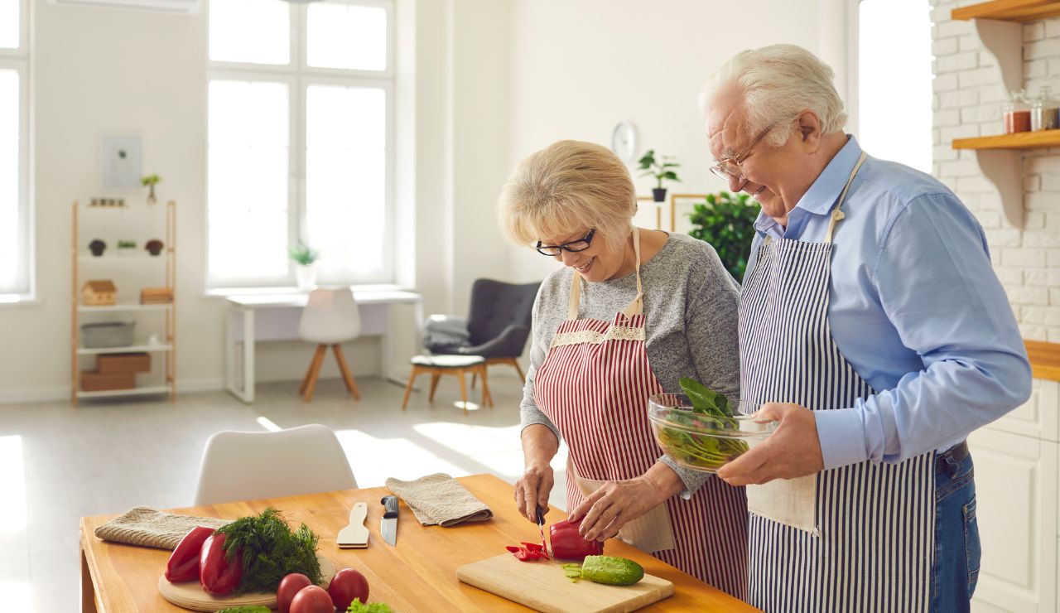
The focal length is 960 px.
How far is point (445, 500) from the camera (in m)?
2.002
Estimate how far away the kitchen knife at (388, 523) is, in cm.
187.1
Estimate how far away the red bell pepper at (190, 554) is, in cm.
153.9
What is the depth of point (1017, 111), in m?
3.350
